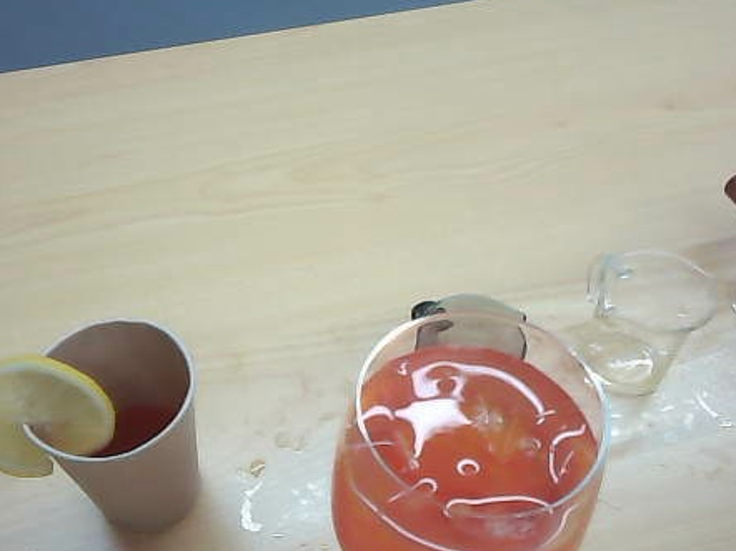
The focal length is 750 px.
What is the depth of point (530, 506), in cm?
19.8
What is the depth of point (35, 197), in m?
0.538
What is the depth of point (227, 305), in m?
0.480
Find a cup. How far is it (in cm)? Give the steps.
Position in the image: (653, 297)
Edge pixels: (590, 278), (680, 349)
Apparent size = √((680 - 590)² + (349 - 278)²) = 115 px
Actual size ≈ 7.2 cm
Distance from the camera = focal length × actual size / apparent size = 750 × 7.2 / 115 = 47.0 cm
